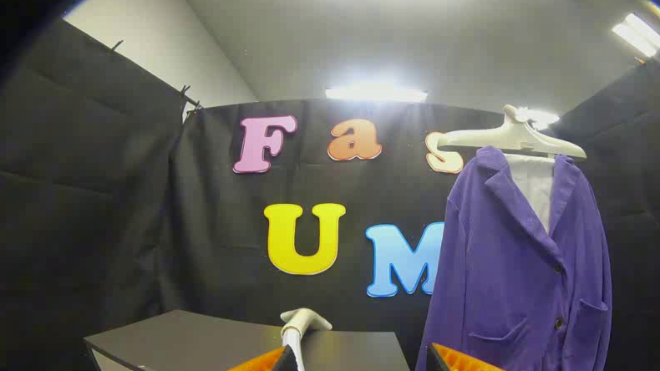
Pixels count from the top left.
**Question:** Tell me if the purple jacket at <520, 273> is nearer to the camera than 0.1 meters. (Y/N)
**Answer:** N

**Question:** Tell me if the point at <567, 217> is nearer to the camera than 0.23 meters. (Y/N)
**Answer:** N

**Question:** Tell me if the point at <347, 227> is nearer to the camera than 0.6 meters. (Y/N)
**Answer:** N

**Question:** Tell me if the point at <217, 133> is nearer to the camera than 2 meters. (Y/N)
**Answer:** Y

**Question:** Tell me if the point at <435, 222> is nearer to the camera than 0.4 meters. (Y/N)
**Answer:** N

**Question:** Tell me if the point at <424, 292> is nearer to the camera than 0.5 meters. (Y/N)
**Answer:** N

